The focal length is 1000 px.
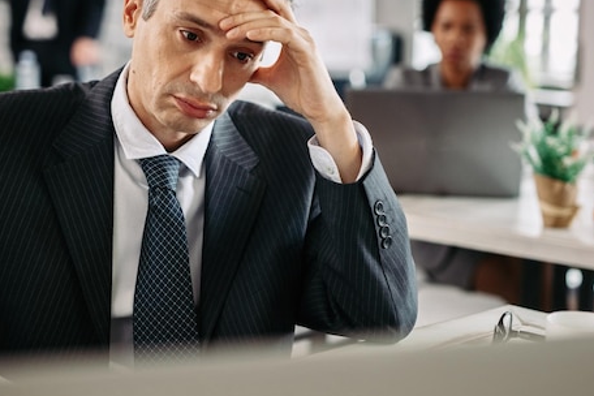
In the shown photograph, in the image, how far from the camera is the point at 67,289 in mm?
1343

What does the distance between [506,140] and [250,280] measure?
1.14 meters

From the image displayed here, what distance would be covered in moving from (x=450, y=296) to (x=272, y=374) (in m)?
1.97

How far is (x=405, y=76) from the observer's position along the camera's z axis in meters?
3.15

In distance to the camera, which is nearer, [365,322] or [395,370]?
[395,370]

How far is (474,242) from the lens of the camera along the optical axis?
2176 mm

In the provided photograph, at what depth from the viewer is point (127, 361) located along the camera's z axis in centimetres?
137

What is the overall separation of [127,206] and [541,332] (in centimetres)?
59

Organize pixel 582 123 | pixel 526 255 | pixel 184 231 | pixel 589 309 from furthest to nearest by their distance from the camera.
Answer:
pixel 582 123
pixel 589 309
pixel 526 255
pixel 184 231

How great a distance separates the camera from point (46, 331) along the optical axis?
1350 millimetres

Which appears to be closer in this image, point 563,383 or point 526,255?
point 563,383

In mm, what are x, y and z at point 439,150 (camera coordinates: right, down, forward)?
(342, -114, 2404)

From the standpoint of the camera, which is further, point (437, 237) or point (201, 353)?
point (437, 237)

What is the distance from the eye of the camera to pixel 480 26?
10.9 ft

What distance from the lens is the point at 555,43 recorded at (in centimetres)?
610

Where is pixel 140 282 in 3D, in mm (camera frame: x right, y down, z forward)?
(-214, 115, 1353)

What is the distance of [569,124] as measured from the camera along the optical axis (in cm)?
220

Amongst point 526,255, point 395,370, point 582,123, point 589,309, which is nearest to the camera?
point 395,370

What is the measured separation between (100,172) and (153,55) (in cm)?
18

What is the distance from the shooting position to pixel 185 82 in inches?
51.2

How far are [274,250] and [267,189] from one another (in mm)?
91

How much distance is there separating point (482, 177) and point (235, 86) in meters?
1.24

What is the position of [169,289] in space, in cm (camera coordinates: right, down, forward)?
(-17, 13, 135)
